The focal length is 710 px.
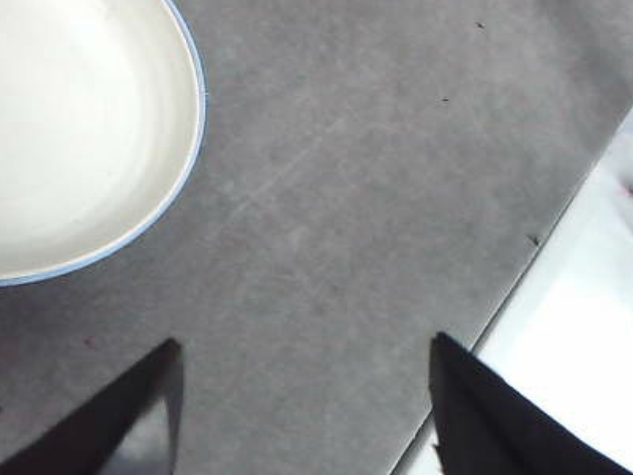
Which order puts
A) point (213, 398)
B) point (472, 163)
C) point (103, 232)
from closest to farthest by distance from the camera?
point (103, 232)
point (213, 398)
point (472, 163)

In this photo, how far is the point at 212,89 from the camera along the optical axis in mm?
384

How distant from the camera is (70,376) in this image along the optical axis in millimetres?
307

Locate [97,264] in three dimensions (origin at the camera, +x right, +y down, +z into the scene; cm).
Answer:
(-10.0, 1.2, 32.8)

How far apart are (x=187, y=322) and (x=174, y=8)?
0.575 ft

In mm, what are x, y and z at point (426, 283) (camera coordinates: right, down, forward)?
(62, 25, 405)

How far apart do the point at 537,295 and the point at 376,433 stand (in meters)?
0.144

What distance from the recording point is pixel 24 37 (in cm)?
33.6

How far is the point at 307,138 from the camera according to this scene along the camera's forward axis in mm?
401

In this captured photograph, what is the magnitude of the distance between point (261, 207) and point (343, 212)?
0.049 meters

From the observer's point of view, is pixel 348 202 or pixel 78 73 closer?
pixel 78 73

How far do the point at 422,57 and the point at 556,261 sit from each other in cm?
15.6

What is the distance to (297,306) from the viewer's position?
14.35 inches

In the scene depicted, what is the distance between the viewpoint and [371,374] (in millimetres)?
371

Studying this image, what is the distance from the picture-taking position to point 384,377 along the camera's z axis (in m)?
0.374

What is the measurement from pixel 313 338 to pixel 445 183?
0.449ft

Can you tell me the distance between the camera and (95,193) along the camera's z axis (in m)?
0.326

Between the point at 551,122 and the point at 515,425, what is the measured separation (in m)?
0.443

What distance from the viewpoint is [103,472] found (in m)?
0.087

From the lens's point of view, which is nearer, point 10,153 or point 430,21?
point 10,153

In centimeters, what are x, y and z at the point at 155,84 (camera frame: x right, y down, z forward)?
(-8.0, -7.6, 35.0)

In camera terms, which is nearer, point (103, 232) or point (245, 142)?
point (103, 232)

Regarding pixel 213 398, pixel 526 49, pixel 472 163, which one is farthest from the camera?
pixel 526 49
